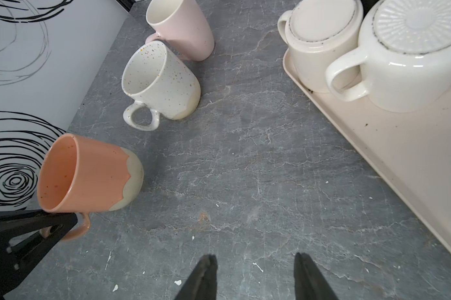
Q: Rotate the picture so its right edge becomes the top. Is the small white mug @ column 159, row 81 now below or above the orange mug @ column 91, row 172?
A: above
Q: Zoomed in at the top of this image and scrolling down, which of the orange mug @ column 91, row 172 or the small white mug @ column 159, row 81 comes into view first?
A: the small white mug
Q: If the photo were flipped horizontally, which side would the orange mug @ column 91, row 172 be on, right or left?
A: right
